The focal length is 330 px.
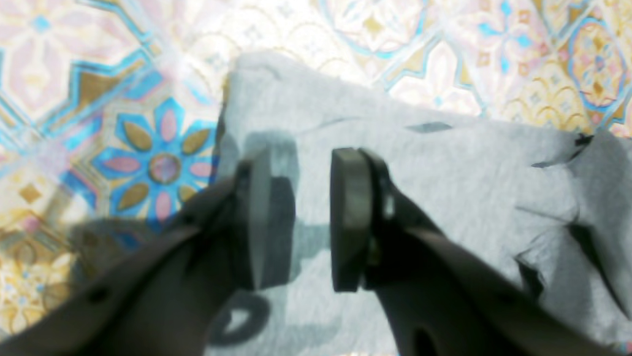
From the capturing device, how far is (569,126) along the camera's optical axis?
1.021ft

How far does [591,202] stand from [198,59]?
33.1 centimetres

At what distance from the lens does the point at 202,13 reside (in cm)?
19.3

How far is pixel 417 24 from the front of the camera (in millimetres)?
248

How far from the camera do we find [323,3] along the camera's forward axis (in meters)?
0.22

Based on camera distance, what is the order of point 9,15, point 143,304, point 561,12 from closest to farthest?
1. point 143,304
2. point 9,15
3. point 561,12

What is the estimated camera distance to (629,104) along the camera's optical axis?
354mm

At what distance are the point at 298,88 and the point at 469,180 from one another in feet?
0.47

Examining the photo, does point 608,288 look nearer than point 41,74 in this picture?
No

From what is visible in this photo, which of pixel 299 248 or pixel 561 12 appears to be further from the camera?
pixel 561 12

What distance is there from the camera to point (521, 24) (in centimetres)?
29.1

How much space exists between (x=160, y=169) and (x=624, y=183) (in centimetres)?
37.6

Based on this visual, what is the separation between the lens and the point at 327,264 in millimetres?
214

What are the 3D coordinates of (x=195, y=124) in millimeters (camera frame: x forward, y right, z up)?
(189, -68, 30)

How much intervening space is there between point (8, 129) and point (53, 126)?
0.02m

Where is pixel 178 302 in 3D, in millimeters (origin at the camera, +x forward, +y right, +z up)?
(72, -30, -27)

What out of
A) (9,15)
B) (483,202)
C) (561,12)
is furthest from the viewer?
(561,12)

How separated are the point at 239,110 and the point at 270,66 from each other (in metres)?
0.03

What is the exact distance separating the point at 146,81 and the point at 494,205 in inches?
9.86

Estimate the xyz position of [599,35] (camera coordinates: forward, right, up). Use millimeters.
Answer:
(337, 281, 141)

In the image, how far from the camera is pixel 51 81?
16.4 centimetres

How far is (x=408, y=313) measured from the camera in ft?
0.27

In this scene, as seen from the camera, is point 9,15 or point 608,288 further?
point 608,288
